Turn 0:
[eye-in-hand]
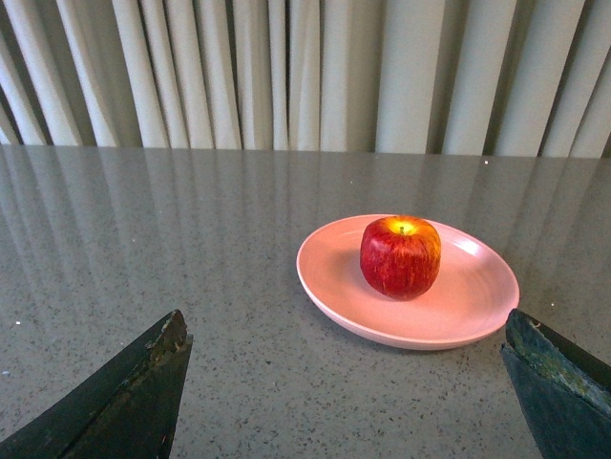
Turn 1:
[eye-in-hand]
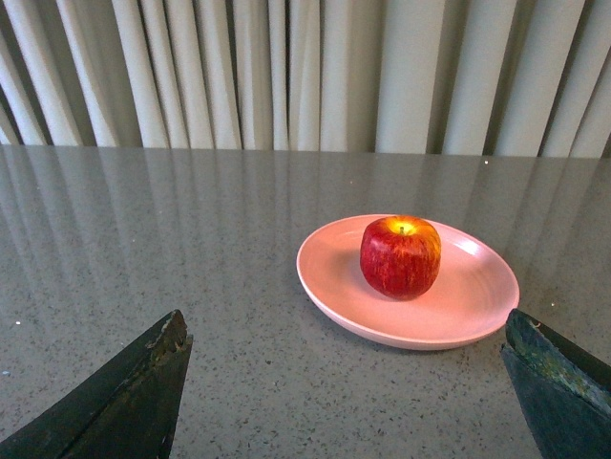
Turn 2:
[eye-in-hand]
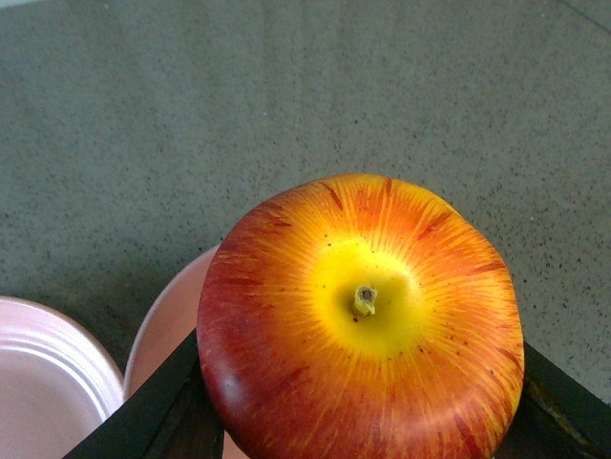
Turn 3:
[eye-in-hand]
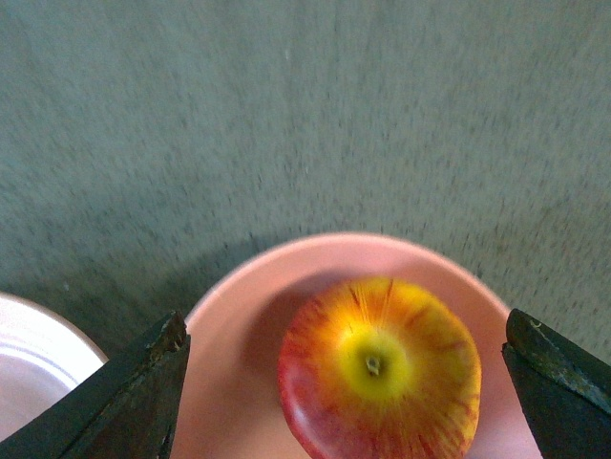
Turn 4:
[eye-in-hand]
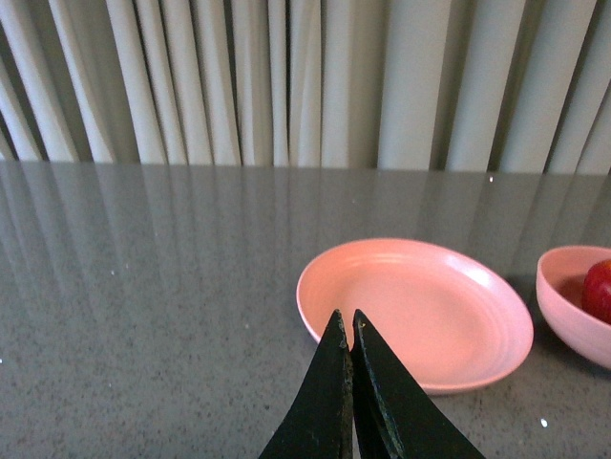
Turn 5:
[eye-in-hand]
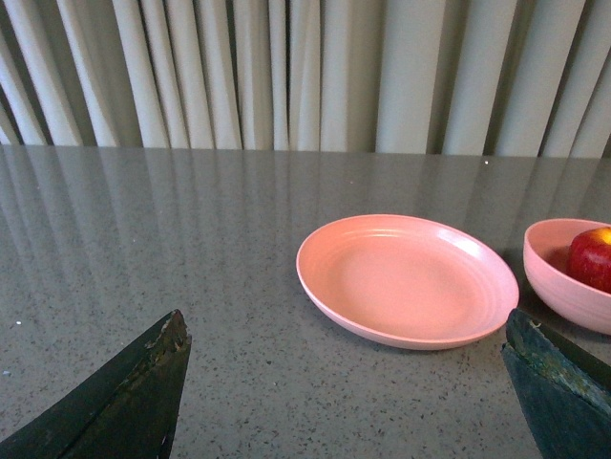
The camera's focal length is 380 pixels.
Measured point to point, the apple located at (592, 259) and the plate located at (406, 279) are 0.15 m apart.
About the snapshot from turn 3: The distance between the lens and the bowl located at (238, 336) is 0.15 m.
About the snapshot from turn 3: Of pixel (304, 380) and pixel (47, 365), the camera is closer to pixel (304, 380).
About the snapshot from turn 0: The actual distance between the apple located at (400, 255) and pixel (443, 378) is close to 0.09 m.
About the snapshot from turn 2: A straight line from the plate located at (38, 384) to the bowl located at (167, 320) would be 0.09 m long.
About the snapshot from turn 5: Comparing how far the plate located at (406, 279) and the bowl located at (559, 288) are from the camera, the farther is the plate.
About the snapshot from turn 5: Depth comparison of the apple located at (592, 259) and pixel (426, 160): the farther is pixel (426, 160).
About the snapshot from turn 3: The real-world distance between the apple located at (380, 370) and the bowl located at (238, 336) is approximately 0.06 m.
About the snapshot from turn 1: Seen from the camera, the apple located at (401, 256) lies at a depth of 0.30 m.
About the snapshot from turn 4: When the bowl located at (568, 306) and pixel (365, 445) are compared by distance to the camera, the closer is pixel (365, 445).
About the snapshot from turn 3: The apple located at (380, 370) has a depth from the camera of 0.11 m.
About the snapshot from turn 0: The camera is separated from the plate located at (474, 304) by 0.33 m.
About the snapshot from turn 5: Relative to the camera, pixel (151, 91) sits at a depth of 0.68 m.
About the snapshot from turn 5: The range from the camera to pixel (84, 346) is 0.29 m.
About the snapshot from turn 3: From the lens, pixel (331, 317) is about 0.13 m away.
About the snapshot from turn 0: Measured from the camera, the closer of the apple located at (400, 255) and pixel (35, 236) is the apple located at (400, 255).
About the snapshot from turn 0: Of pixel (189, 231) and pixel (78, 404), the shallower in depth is pixel (78, 404).
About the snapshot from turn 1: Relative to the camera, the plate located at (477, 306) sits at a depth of 0.33 m.
